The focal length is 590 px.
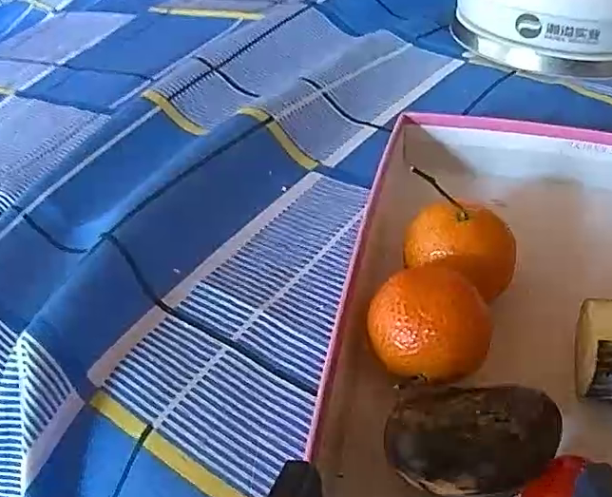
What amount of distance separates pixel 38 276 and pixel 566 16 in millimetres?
339

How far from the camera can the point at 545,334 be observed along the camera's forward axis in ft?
0.645

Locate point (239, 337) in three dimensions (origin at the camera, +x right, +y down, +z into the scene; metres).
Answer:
(-0.025, 0.032, 0.216)

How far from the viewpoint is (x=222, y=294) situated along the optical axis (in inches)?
9.22

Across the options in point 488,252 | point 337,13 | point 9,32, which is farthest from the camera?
point 9,32

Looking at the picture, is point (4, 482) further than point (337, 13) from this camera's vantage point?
No

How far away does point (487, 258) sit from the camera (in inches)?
7.57

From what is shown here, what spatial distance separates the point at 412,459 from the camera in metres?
0.143

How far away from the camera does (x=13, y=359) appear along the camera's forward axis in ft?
0.672

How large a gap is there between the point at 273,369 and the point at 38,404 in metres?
0.088

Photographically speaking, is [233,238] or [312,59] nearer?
[233,238]

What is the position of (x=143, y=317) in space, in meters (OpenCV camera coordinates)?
(-0.066, 0.026, 0.230)

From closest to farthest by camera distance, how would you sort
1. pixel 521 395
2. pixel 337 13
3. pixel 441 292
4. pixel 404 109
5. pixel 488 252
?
1. pixel 521 395
2. pixel 441 292
3. pixel 488 252
4. pixel 404 109
5. pixel 337 13

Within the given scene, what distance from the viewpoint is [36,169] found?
0.339 m

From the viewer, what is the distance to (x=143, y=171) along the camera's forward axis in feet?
1.021

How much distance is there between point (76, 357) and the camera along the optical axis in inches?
8.11

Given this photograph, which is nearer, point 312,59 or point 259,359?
point 259,359

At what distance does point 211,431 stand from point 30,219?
0.163 metres

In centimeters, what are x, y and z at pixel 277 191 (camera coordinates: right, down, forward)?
(-1.5, -2.8, 28.4)

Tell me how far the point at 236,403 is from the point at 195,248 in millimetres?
81

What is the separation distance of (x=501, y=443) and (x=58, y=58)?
0.504 m

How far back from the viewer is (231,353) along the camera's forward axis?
21.0 cm

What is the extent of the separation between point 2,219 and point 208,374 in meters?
0.157
